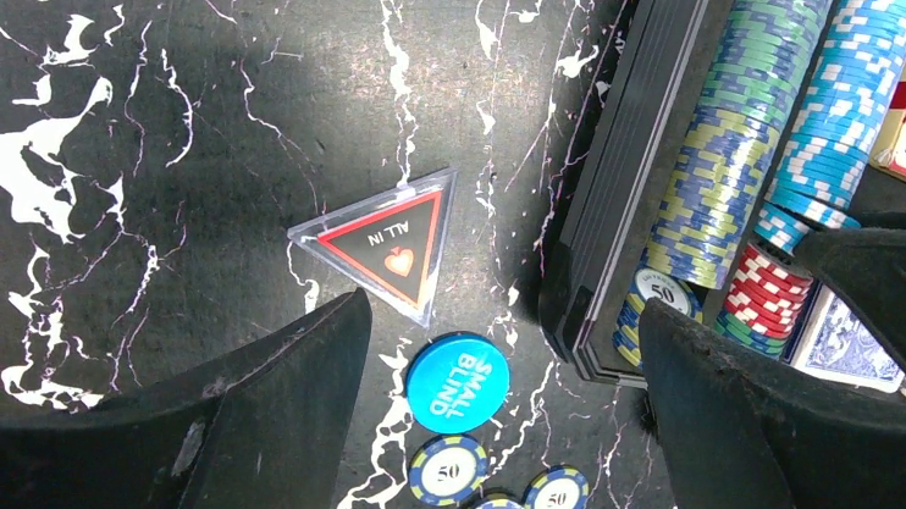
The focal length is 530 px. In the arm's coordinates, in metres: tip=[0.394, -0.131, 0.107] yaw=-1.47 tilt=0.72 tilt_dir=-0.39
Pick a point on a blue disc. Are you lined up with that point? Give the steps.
Blue disc: at (458, 376)
Spot straight below the gripper: (429, 234)
Gap right in the image ~ 0.013 m
Gap up in the image ~ -0.071 m
Image right, in the arm's axes = (cos(yaw), sin(yaw)) = (cos(-1.47), sin(-1.47)) = (0.101, -0.995)
Image up, in the arm's axes = (-sin(yaw), cos(yaw)) = (0.995, 0.101)
Move = gap right * image right + gap up * image up = 0.013 * (0.101, -0.995) + (-0.071) * (0.995, 0.101) = (-0.069, -0.020) m
Goal = tip + move = (0.394, -0.131) + (-0.069, -0.020) = (0.325, -0.151) m
Length of the move = sqrt((-0.069)**2 + (-0.020)**2) = 0.072 m
Lined up (within 0.02 m)? 0.072 >= 0.02, so no
